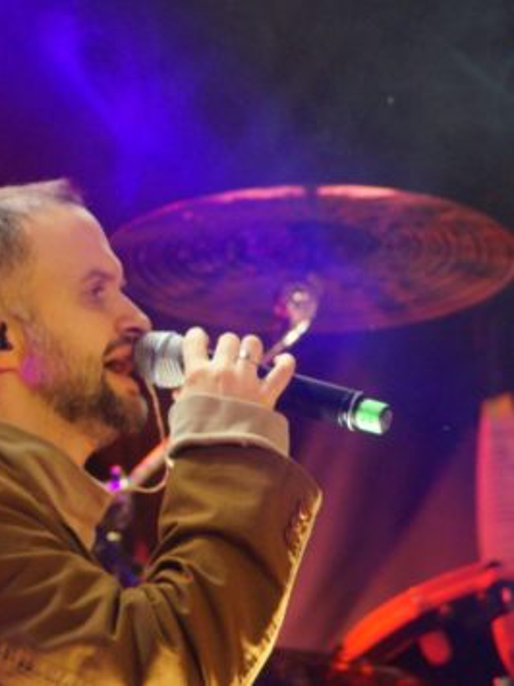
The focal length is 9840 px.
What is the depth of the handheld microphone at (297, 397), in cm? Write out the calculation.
Opposite edges: (134, 349), (387, 432)
True span across the view ≈ 23.8 cm
Apparent span = √((387 − 134)² + (432 − 349)²) = 266 px
Distance = focal length × true span / apparent span = 9840 × 23.8 / 266 = 880.4 cm
